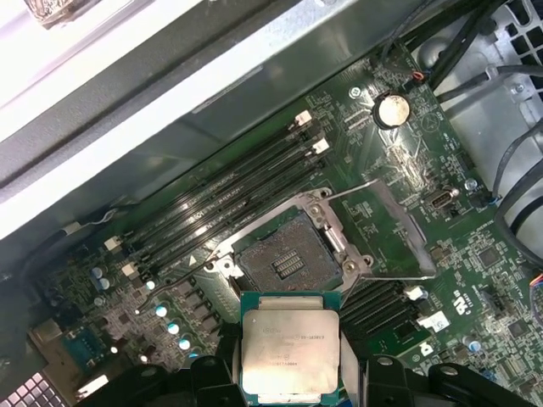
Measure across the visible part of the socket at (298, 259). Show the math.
Physical span ~ 5.6 cm
Edge pixels: (257, 286), (324, 243)
Apparent span = sqrt((324 - 257)**2 + (286 - 243)**2) = 80 px
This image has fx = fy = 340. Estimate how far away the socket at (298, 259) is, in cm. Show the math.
Distance = focal length * physical span / apparent span = 340 * 5.6 / 80 = 23.8 cm
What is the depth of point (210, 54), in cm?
7.8
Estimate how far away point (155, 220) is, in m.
0.233
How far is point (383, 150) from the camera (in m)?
0.227
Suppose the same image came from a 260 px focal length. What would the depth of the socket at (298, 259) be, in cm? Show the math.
Distance = focal length * physical span / apparent span = 260 * 5.6 / 80 = 18.2 cm
